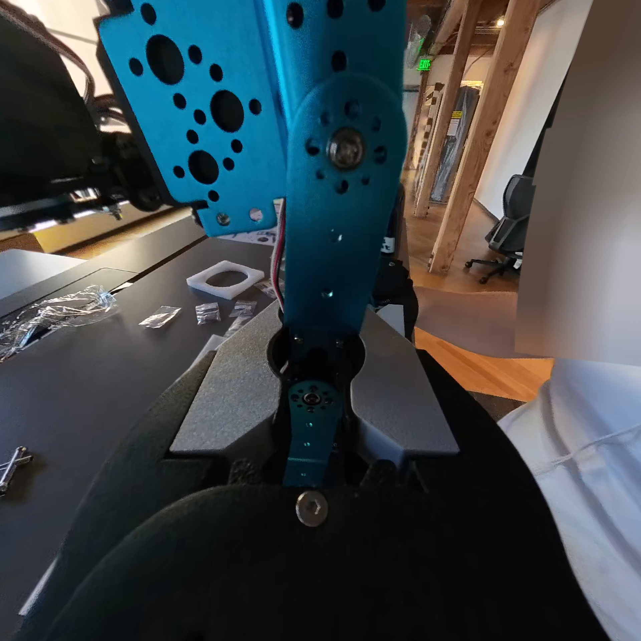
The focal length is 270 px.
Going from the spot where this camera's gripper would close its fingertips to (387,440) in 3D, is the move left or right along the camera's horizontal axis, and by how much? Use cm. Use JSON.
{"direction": "right", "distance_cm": 1.7}

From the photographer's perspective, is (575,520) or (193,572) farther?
(575,520)

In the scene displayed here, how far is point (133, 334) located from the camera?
43.8cm

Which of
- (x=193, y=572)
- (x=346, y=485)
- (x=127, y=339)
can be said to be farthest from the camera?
(x=127, y=339)

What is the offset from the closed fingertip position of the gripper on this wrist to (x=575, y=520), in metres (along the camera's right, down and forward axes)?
(0.237, 0.200, 0.096)

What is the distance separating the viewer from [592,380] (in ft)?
0.837

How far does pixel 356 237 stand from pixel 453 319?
33.4 cm

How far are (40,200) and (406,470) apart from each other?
13.3 centimetres

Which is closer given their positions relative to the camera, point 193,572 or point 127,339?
point 193,572

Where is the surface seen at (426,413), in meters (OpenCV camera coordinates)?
(0.028, 0.025, 0.072)

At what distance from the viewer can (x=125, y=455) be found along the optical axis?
0.063 m

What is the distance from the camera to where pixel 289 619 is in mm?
38

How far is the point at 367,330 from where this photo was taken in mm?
104

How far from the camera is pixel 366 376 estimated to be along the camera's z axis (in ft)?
0.273

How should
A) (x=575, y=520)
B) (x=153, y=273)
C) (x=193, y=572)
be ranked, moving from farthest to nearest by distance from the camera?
(x=153, y=273), (x=575, y=520), (x=193, y=572)

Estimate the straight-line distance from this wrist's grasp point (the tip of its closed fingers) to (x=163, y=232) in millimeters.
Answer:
845

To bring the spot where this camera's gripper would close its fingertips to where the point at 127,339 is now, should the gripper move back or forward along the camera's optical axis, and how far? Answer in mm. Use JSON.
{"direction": "forward", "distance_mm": 276}

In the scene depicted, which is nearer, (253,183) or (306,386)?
(253,183)

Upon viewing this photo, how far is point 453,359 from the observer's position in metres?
1.936

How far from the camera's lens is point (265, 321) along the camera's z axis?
0.109 m

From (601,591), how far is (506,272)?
3.623m

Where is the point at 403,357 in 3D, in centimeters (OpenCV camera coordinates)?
(2.8, 1.2, 9.1)

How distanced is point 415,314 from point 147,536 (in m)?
0.233

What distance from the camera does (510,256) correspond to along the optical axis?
112.11 inches

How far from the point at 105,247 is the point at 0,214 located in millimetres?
4068

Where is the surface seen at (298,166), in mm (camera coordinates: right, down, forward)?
(-5, -36, 63)

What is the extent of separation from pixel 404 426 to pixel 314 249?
0.053 m
